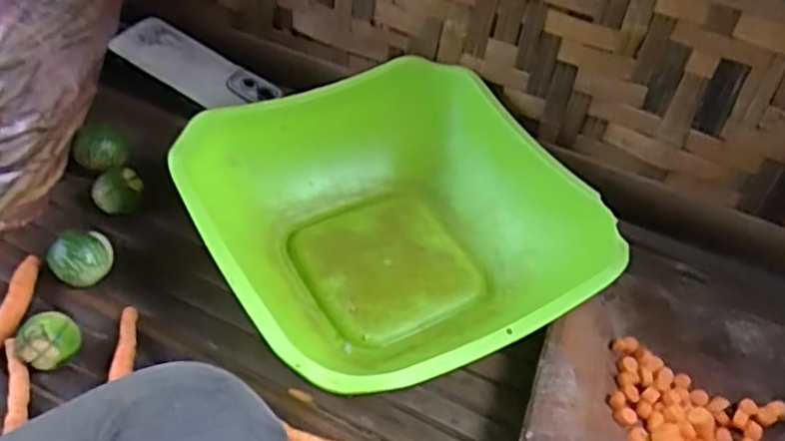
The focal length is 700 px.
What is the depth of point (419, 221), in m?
0.506
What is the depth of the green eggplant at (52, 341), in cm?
48.9
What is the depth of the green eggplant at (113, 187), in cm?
60.2
